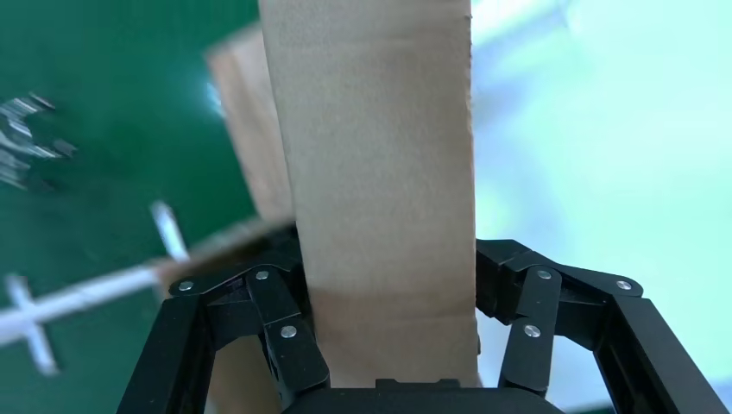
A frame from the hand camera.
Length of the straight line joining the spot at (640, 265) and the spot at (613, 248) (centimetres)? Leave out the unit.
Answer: 4.0
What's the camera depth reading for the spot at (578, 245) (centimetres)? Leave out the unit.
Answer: 50.7
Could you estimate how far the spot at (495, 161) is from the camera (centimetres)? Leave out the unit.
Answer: 51.4
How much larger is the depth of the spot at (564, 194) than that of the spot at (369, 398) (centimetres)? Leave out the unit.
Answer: 42.8
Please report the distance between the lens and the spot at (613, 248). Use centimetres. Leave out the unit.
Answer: 49.7
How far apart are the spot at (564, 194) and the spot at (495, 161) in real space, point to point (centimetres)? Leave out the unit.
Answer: 9.9
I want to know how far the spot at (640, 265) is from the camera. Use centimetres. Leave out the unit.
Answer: 49.2
